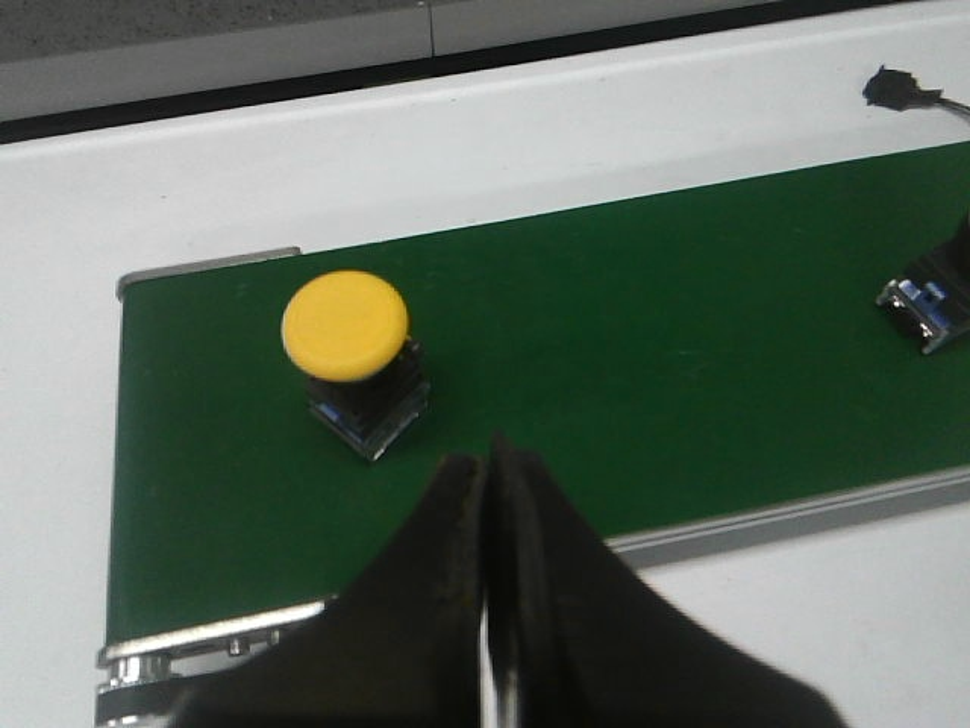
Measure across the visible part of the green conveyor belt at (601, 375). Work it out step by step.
Physical span ≈ 30.9 cm
Edge pixels: (117, 464), (888, 323)
Apparent span = √((888 − 117)² + (464 − 323)²) = 784 px
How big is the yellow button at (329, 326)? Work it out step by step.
Physical span ≈ 3.6 cm
Edge pixels: (282, 326), (406, 326)
Apparent span = 406 − 282 = 124 px
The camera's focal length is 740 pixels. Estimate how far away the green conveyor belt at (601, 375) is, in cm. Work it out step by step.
Depth = focal length × physical span ÷ apparent span = 740 × 30.9 ÷ 784 = 29.2 cm
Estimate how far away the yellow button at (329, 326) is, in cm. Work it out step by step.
Depth = focal length × physical span ÷ apparent span = 740 × 3.6 ÷ 124 = 21.5 cm
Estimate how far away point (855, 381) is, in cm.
29.4
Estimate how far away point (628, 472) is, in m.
0.278
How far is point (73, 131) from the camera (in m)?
0.458
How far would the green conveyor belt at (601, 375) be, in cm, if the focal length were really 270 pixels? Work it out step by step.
Depth = focal length × physical span ÷ apparent span = 270 × 30.9 ÷ 784 = 10.6 cm
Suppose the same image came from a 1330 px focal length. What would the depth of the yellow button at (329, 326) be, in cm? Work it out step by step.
Depth = focal length × physical span ÷ apparent span = 1330 × 3.6 ÷ 124 = 38.6 cm
